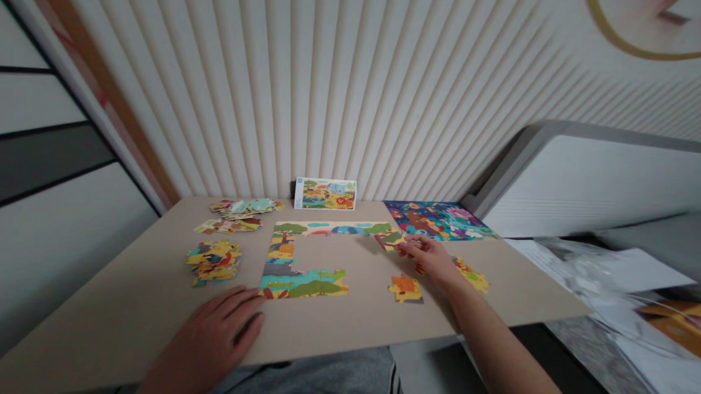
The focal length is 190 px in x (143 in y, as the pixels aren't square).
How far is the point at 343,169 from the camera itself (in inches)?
51.83

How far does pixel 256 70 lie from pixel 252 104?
0.209m

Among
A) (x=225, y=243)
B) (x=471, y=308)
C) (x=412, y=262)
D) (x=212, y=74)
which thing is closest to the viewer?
(x=471, y=308)

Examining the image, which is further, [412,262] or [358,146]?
[358,146]

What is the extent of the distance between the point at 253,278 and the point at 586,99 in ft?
3.060

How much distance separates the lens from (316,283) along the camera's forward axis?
0.358m

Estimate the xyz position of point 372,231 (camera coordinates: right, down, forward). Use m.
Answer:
(0.058, 0.119, 0.513)

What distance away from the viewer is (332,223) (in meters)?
0.520

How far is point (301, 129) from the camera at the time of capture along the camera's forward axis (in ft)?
3.765

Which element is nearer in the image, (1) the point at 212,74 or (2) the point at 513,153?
(2) the point at 513,153

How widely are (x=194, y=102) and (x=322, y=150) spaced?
787mm

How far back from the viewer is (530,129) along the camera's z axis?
0.526 m

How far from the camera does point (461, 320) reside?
323mm

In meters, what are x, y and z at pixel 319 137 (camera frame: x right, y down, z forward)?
(-0.190, -0.491, 1.173)

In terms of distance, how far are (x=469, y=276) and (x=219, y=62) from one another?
152.0 cm

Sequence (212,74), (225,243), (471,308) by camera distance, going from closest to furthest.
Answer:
(471,308) → (225,243) → (212,74)

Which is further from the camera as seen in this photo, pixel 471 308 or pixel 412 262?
pixel 412 262

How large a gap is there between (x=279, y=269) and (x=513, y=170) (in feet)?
2.312

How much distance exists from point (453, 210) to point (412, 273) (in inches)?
14.75

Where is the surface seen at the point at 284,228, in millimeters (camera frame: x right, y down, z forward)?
(-161, 100, 472)

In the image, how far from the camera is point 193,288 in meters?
0.313

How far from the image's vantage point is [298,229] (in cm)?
47.6

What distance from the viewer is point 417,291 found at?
378 millimetres
